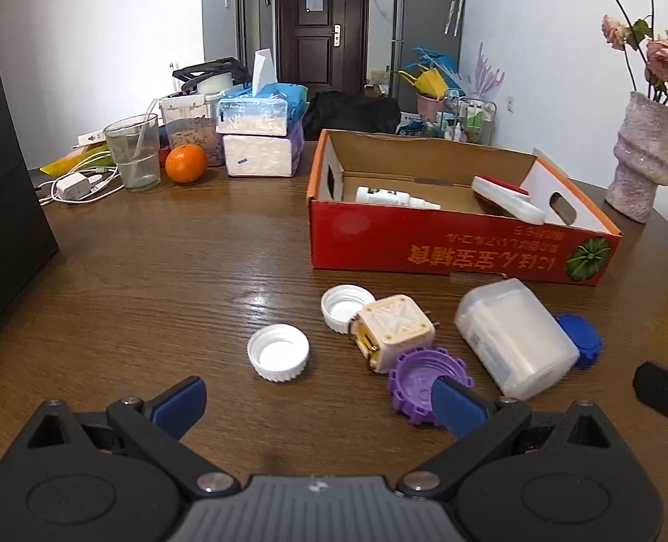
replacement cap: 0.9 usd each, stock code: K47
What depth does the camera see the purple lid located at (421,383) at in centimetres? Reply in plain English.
Roughly 21.9 cm.

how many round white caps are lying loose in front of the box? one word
two

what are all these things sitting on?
they're on a dark brown wooden table in a room.

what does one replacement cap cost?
0.9 usd

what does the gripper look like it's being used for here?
it seems to be picking up or tidying small items, maybe into the red box.

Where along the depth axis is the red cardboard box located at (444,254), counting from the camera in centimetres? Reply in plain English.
The depth is 30.8 cm.

